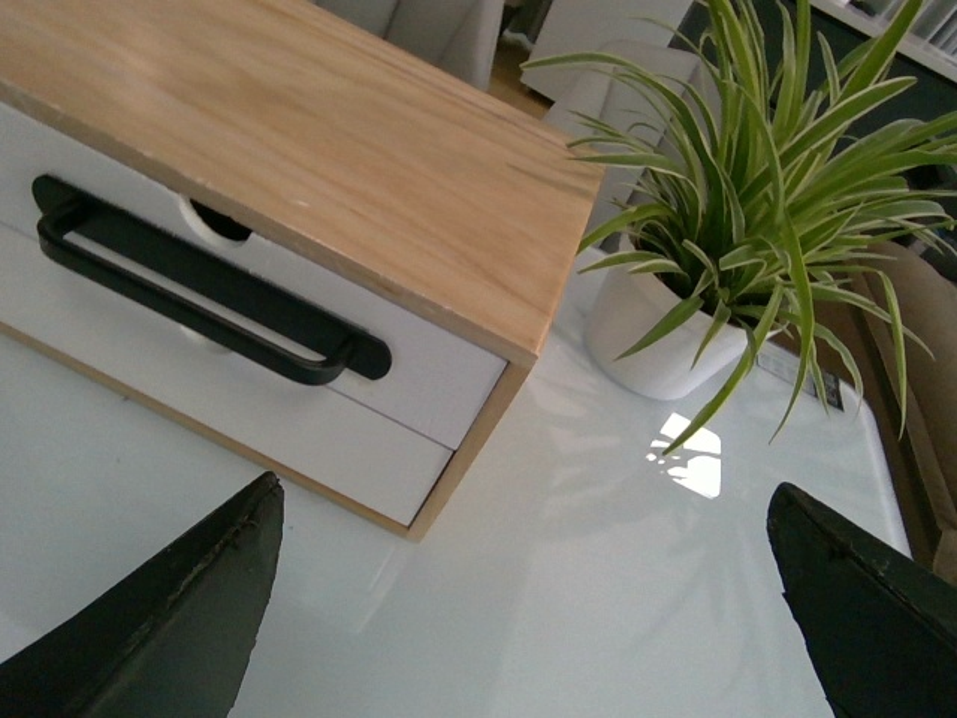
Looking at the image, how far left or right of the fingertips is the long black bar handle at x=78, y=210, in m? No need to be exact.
Approximately 0.21 m to the left.
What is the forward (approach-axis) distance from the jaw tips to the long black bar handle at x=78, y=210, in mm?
About 218 mm along the axis.
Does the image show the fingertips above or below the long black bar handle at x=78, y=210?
The fingertips appear below the long black bar handle at x=78, y=210 in the image.
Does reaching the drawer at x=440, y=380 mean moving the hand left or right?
Left, that's it.
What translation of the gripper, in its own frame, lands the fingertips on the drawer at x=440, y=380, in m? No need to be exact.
Move the gripper 0.03 m to the left, 0.09 m down and 0.19 m forward.
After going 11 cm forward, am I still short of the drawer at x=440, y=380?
yes
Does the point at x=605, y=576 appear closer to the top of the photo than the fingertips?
No.
